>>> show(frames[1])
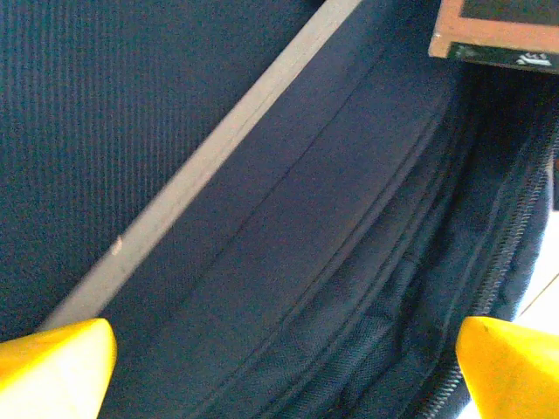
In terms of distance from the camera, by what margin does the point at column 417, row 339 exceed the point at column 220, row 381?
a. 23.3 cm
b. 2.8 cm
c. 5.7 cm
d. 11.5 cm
b
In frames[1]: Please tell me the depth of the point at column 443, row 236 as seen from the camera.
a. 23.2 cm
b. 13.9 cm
b
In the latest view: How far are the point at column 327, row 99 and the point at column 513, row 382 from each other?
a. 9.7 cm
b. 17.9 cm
a
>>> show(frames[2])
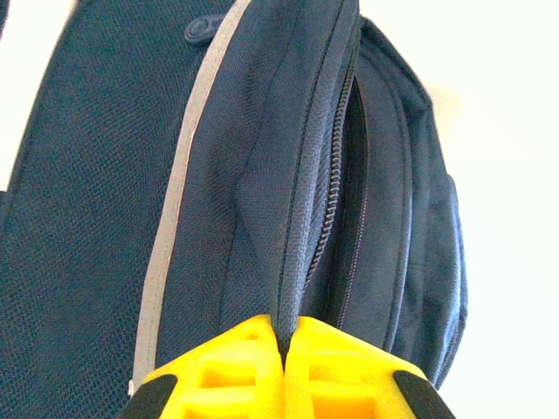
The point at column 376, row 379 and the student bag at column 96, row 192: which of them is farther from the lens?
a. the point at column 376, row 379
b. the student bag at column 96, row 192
b
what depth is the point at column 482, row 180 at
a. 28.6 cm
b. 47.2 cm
a
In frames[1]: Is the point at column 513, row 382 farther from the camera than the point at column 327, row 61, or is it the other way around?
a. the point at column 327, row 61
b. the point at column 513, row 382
a
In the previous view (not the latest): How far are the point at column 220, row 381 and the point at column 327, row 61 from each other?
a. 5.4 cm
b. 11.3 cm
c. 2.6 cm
b
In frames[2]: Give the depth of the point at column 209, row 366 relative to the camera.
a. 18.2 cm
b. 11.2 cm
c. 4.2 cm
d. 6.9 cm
d
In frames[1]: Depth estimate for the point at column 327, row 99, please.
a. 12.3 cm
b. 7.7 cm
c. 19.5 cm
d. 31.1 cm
a
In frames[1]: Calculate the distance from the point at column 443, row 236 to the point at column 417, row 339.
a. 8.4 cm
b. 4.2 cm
b
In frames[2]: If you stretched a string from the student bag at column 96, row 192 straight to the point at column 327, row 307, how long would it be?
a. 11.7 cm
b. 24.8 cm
a
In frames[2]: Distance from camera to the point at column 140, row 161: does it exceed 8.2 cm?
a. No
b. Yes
b
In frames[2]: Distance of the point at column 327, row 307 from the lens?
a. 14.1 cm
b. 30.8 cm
a
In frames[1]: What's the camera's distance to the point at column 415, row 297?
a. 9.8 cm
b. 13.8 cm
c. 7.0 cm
b
